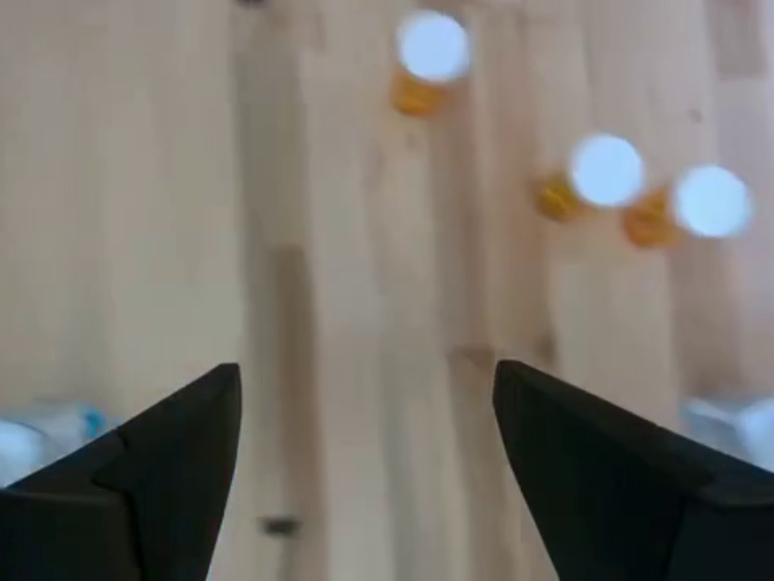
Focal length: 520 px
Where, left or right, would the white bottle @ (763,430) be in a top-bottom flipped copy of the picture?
Right.
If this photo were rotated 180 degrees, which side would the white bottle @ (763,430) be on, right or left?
Left.
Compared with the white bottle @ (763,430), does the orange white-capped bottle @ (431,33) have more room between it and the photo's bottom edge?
Yes.
